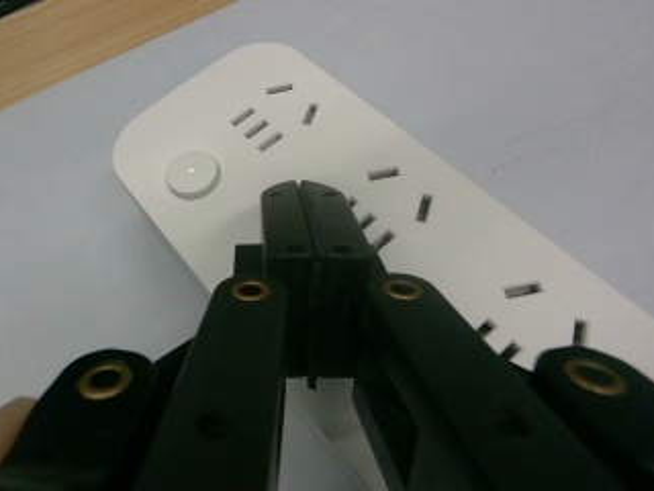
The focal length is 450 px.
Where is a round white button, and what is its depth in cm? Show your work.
Position in the image: (193, 172)
Edges: (166, 175), (219, 175)
Span in pixels = 219 − 166 = 53 px
Physical span ≈ 1.6 cm
Distance = focal length × physical span ÷ span in pixels = 450 × 1.6 ÷ 53 = 13.6 cm
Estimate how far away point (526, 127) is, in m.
0.156
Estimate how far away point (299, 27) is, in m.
0.193
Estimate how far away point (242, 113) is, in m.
0.137
